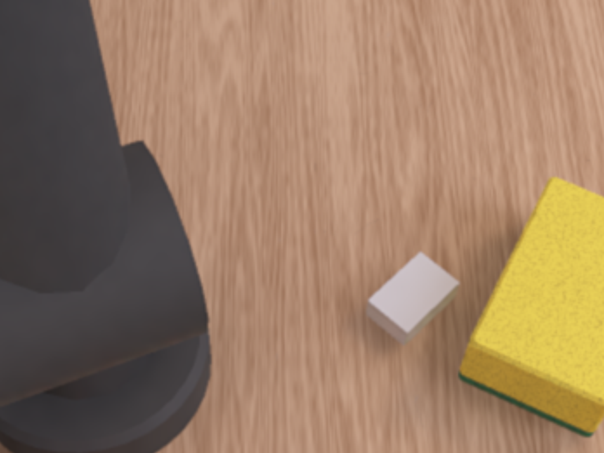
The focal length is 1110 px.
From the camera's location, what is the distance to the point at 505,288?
546 millimetres

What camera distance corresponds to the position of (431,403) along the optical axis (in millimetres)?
554

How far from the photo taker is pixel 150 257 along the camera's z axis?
44.9 centimetres

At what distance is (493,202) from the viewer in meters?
0.625

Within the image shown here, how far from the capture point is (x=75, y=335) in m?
0.449

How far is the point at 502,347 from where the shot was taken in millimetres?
527
